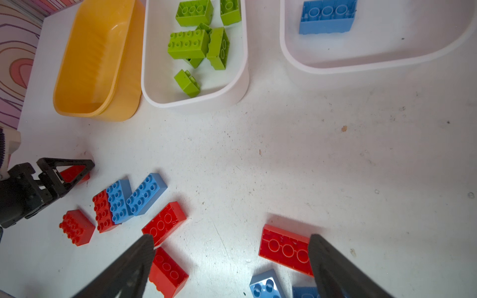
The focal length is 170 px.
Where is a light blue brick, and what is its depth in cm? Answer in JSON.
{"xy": [153, 186], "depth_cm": 27.0}
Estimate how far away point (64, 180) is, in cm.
30.4
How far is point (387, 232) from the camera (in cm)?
18.4
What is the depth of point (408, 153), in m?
0.189
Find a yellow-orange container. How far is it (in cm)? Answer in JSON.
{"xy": [98, 82], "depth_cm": 38.1}
